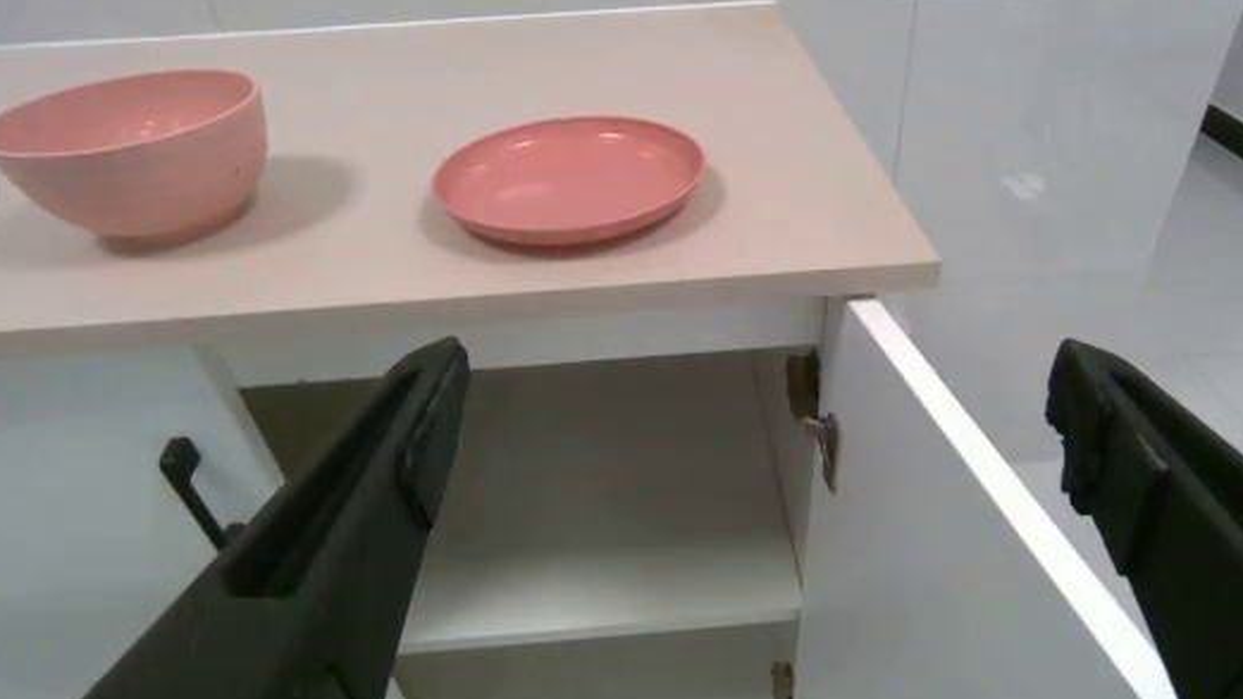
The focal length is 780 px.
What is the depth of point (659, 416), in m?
0.840
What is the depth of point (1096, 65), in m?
0.963
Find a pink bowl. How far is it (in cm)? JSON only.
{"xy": [132, 153], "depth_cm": 40.6}
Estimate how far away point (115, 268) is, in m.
0.447
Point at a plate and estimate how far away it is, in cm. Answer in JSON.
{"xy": [561, 182], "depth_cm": 51.6}
